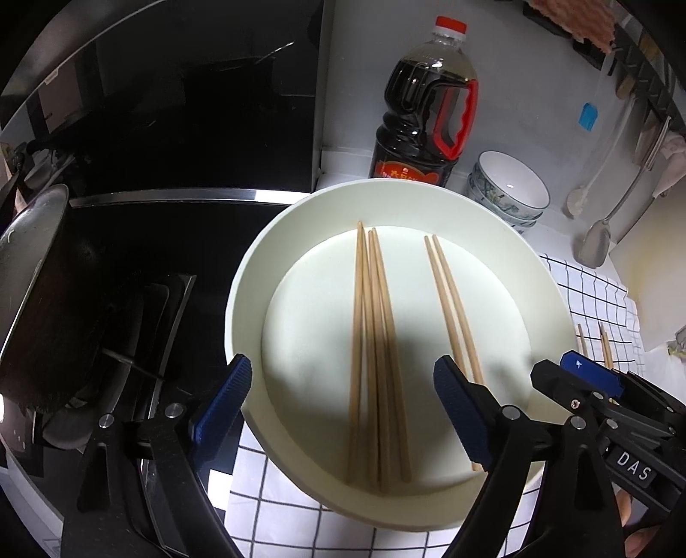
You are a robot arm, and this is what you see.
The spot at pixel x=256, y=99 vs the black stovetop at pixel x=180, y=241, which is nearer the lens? spot at pixel x=256, y=99
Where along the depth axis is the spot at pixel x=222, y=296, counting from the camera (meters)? 0.244
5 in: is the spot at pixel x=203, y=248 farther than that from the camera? Yes.
